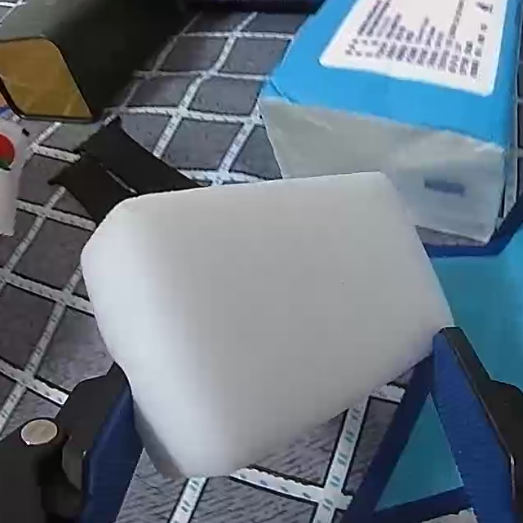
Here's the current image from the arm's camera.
[request] Of right or left, which half of the picture lacks the blue tissue pack seen at (x=400, y=79)?
a) right b) left
[reply] b)
[request] To crop this photo so the blue tissue pack seen at (x=400, y=79) is cut out but the white sponge block seen at (x=250, y=312) stays in, which side should be trimmed: right or left?
a) left b) right
[reply] b)
[request] If two balls were rolled at equal speed straight from the camera, one to the blue tissue pack seen at (x=400, y=79) and one to the white sponge block seen at (x=250, y=312), which object would be hit later, the blue tissue pack seen at (x=400, y=79) or the white sponge block seen at (x=250, y=312)?
a) the blue tissue pack b) the white sponge block
[reply] a)
[request] A laser rangefinder at the camera fires one pulse that strikes both the blue tissue pack seen at (x=400, y=79) and the white sponge block seen at (x=250, y=312). Does the reflection off the blue tissue pack seen at (x=400, y=79) come back later?
a) yes b) no
[reply] a)
